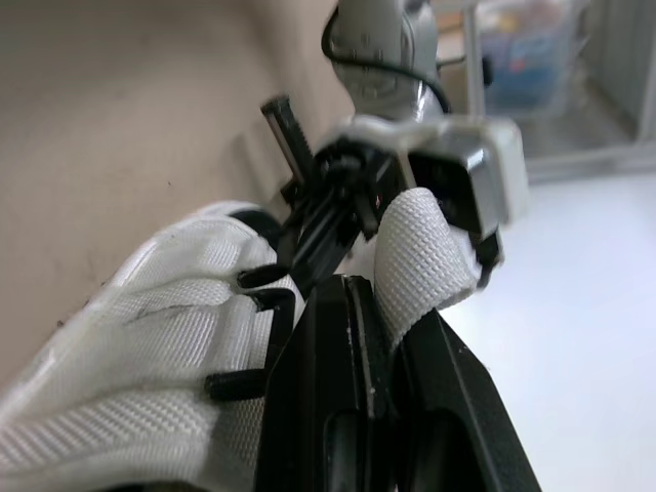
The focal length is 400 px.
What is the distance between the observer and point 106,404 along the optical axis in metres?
0.080

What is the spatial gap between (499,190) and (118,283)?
0.157 metres

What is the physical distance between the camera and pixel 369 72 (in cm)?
26.2

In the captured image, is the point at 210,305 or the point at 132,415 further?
the point at 210,305

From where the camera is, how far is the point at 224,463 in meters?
0.071

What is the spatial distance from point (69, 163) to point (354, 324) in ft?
0.428

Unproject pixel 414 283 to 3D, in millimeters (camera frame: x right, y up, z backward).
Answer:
(15, -6, -69)

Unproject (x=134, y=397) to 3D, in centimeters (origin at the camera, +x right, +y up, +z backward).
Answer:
(-3.9, -3.0, -8.0)

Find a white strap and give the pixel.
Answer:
(419, 256)

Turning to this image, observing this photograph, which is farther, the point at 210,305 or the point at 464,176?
the point at 464,176

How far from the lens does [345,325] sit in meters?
0.067

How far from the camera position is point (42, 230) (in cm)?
13.3

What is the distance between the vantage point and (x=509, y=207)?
0.606 ft

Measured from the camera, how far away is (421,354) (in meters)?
0.063

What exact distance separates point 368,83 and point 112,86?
16.2 centimetres

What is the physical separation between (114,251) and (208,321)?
8.1 cm

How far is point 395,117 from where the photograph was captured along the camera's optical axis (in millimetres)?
271

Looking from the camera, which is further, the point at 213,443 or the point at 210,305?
the point at 210,305
